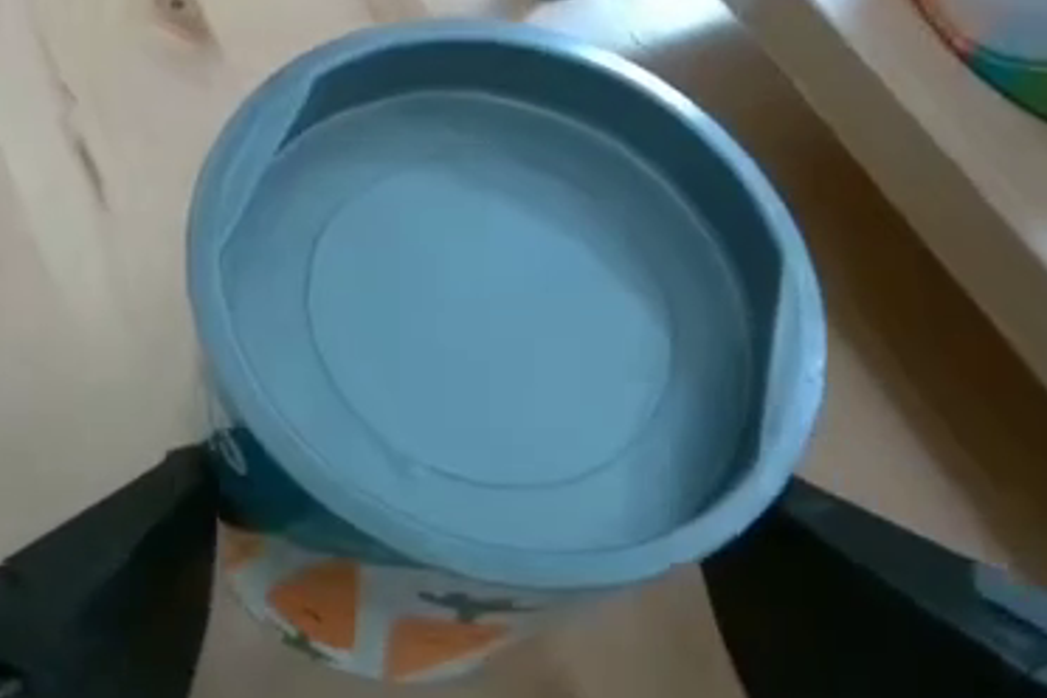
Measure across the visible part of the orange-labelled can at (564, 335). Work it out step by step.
Physical span ≈ 5.8 cm
Opposite edges: (208, 376), (823, 306)
Apparent span = √((823 - 208)² + (376 - 306)²) = 619 px
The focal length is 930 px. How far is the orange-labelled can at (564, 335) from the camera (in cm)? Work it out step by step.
Depth = focal length × physical span / apparent span = 930 × 5.8 / 619 = 8.7 cm
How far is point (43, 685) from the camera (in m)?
0.063
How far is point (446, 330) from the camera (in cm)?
8.9
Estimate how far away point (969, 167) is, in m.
0.129
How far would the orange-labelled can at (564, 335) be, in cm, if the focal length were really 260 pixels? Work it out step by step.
Depth = focal length × physical span / apparent span = 260 × 5.8 / 619 = 2.4 cm
